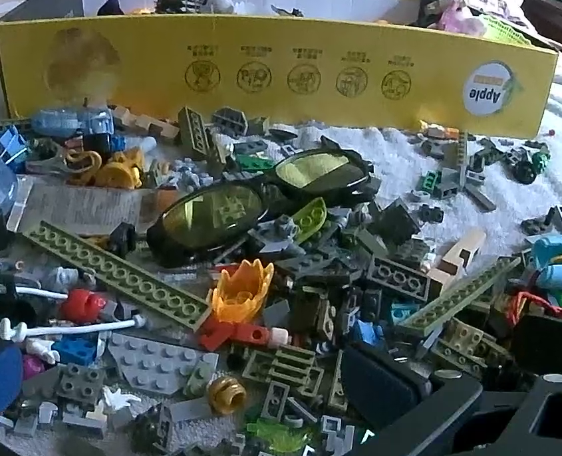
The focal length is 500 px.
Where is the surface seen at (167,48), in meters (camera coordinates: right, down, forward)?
(-0.082, -0.136, 0.352)

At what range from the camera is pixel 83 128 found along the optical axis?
0.325 metres

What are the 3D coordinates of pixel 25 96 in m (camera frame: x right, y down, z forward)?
(-0.203, -0.109, 0.353)

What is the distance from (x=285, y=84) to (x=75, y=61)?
167mm

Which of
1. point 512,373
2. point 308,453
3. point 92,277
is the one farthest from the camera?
point 92,277

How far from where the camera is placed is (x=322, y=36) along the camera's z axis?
1.196 feet

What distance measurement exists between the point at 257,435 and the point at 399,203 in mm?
160

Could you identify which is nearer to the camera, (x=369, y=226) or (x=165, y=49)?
(x=369, y=226)

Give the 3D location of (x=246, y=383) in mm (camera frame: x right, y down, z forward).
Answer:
(-13, 64, 199)

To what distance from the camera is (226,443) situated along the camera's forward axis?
0.566ft

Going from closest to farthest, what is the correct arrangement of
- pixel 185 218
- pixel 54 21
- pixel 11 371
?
pixel 11 371, pixel 185 218, pixel 54 21

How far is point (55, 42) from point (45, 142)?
3.35 inches

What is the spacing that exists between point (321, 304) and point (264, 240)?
5.4 centimetres

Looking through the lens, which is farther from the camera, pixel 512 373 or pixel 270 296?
pixel 270 296

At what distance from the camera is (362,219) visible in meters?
0.287

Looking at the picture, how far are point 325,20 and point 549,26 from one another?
4.726 feet

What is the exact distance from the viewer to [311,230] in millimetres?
270

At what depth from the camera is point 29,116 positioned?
36.1 cm

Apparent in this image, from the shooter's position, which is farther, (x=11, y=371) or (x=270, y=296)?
(x=270, y=296)

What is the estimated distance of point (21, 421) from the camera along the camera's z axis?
16.4 cm

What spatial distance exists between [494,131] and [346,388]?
396 mm

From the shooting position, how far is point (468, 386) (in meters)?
0.096

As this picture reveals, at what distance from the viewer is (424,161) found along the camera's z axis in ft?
1.250
